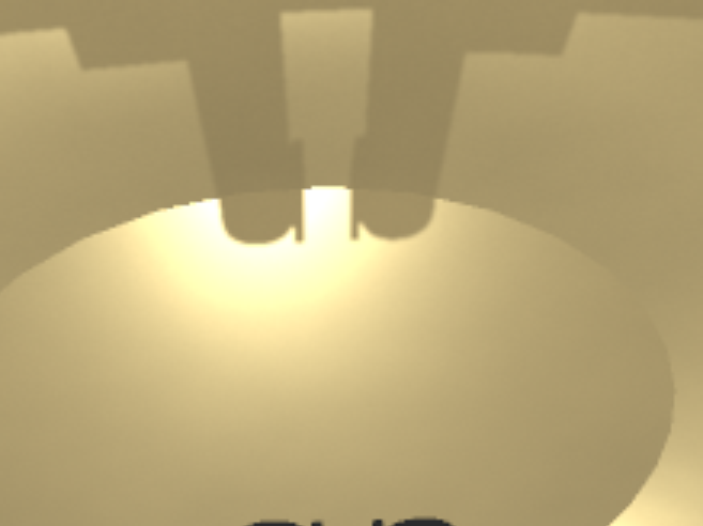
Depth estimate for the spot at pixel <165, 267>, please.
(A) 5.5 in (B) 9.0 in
(A) 5.5 in
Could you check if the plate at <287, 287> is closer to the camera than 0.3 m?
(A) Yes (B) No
(A) Yes
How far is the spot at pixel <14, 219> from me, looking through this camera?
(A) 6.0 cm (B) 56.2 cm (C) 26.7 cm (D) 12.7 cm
(D) 12.7 cm
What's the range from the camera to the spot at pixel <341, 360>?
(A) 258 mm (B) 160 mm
(B) 160 mm
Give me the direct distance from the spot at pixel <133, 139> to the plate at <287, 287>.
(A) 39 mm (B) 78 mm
(A) 39 mm
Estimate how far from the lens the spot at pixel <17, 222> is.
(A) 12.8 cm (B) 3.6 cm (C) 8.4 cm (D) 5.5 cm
(A) 12.8 cm
